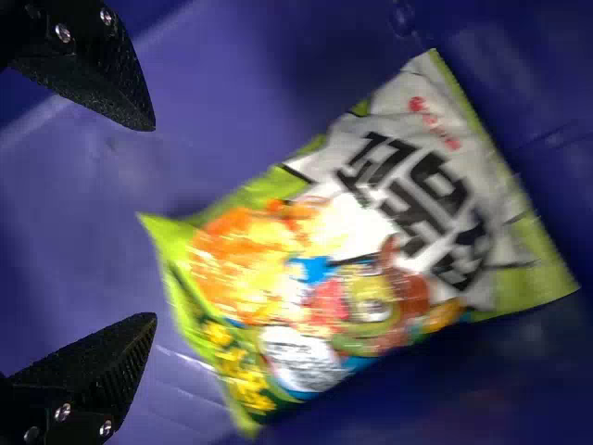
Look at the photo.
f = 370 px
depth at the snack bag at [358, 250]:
20.6 centimetres
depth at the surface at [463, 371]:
19.1 centimetres
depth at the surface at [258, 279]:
21.6 centimetres
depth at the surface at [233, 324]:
22.4 centimetres
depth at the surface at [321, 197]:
21.6 centimetres
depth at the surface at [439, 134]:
21.1 centimetres
